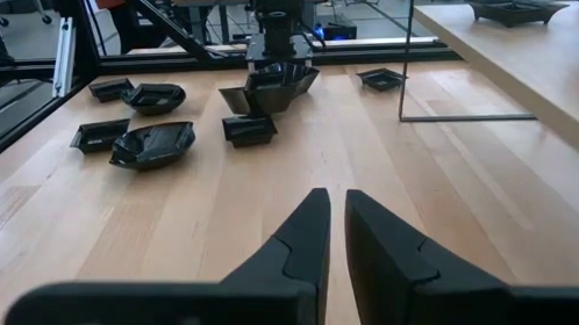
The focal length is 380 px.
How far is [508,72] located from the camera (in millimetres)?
231

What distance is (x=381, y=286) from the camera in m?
0.076

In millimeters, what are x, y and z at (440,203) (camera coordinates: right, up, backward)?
(143, -39, -354)

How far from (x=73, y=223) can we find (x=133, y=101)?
26.7 cm

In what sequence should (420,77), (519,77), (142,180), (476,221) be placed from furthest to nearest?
1. (420,77)
2. (142,180)
3. (476,221)
4. (519,77)

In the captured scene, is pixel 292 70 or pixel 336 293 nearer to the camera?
pixel 336 293

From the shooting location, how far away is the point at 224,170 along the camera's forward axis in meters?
0.419

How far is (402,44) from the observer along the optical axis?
2.496 ft

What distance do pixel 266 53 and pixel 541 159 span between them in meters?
0.389

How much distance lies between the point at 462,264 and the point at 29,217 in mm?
411

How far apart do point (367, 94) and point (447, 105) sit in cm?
11.9

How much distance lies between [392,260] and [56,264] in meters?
0.322

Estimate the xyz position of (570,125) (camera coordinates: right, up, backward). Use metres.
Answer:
(0.136, 0.018, -0.177)

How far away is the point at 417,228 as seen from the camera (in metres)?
0.327

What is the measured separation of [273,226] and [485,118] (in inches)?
13.40

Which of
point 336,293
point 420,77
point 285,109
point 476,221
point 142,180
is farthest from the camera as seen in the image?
point 420,77

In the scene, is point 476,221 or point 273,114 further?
point 273,114

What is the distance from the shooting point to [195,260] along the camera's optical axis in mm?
304

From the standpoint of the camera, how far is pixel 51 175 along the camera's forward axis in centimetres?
43.1

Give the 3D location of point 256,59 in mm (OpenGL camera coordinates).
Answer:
(-48, 151, -553)

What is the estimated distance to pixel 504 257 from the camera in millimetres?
295

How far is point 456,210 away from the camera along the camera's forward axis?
0.343 meters

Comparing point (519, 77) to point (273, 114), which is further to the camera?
point (273, 114)
